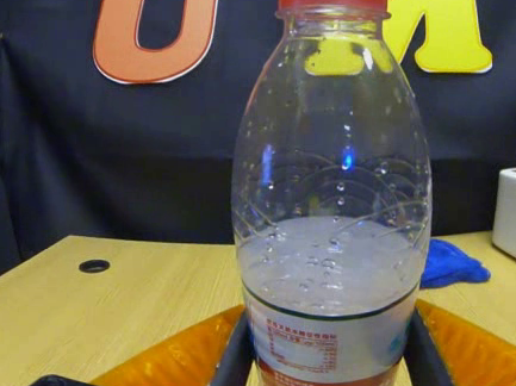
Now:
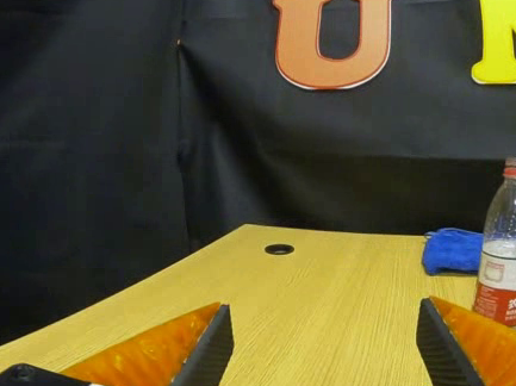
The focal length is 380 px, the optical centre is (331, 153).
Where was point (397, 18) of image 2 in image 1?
[225, 2]
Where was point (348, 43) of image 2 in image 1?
[169, 31]
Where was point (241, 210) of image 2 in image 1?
[68, 220]
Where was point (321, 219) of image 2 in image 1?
[147, 229]
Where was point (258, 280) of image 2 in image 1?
[64, 304]
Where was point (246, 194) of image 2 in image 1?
[72, 203]
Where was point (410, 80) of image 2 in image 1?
[236, 71]
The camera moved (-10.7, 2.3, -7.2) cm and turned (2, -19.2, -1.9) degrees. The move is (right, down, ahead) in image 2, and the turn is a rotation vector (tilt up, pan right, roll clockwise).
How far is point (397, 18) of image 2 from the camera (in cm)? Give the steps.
Same point in image 1: (225, 2)
Lens distortion: too large to triangulate
Depth by eye ≈ 73.8 cm
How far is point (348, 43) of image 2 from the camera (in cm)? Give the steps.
Same point in image 1: (169, 31)
Lens distortion: too large to triangulate
Depth by eye ≈ 77.3 cm
